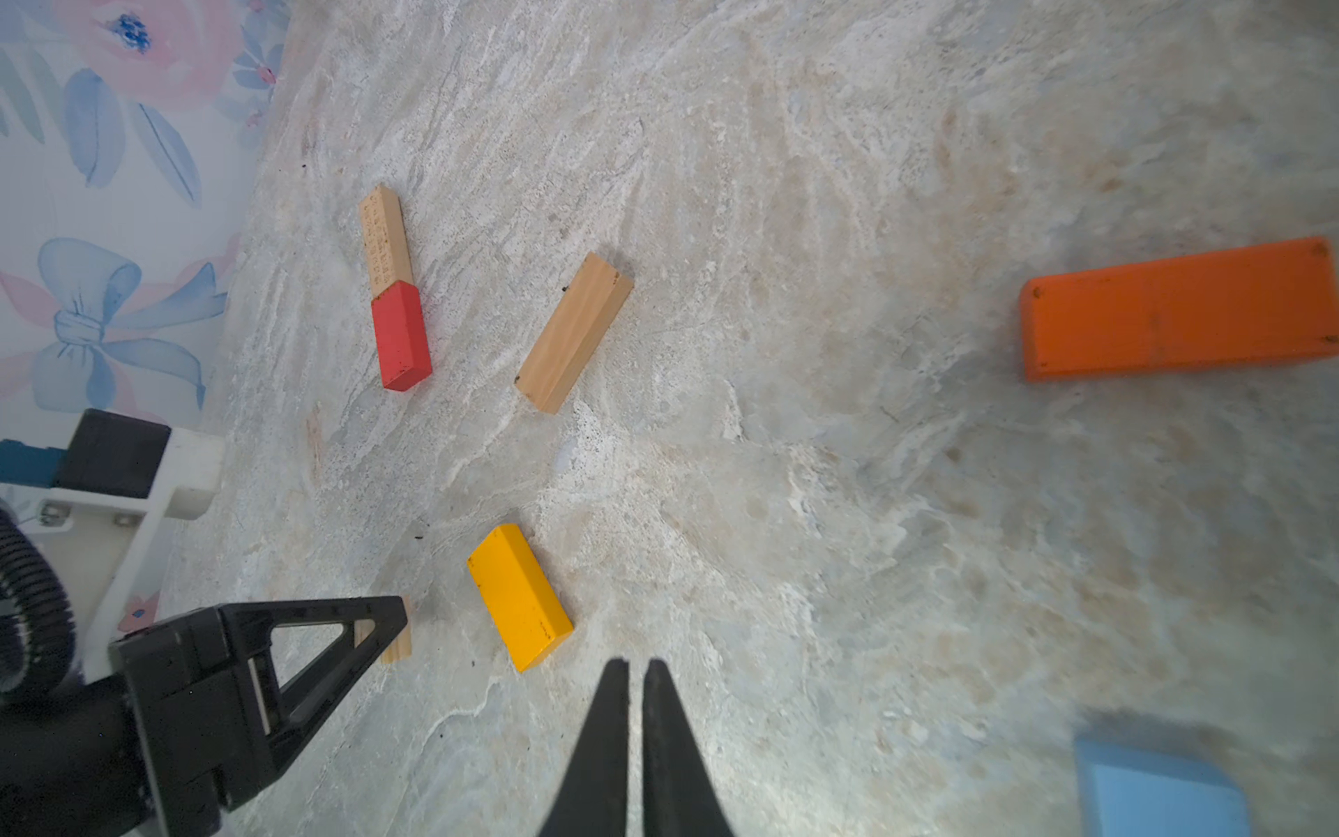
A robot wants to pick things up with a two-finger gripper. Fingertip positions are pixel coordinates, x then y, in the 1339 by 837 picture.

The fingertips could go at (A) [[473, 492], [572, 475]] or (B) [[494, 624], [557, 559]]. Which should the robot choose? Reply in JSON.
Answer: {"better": "B", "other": "misses"}

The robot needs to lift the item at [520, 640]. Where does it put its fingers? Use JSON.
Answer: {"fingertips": [[485, 525], [558, 680]]}

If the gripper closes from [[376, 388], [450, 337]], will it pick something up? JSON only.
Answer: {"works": false, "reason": "off_balance"}

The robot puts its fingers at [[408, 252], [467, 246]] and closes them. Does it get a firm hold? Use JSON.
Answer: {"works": false, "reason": "finger_hits_object"}

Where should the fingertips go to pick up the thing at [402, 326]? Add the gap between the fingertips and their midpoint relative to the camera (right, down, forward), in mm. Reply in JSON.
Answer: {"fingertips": [[363, 295], [430, 239]], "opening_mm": 72, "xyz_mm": [-168, -97, 325]}

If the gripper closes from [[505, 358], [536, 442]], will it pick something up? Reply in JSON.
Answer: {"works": false, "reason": "slips"}

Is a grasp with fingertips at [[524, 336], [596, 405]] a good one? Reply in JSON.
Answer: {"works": true}

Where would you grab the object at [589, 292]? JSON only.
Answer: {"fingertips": [[538, 417], [619, 254]]}

